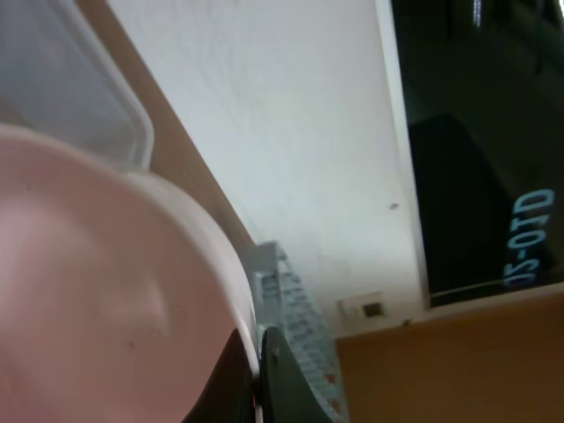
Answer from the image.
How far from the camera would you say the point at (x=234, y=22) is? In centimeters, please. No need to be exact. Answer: 57
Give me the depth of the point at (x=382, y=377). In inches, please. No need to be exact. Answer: 46
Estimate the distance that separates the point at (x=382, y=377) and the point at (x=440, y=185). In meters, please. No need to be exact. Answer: 0.64
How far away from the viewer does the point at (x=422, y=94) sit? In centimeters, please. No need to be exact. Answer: 69
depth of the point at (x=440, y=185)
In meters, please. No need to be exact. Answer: 0.84
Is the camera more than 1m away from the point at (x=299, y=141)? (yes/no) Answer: No
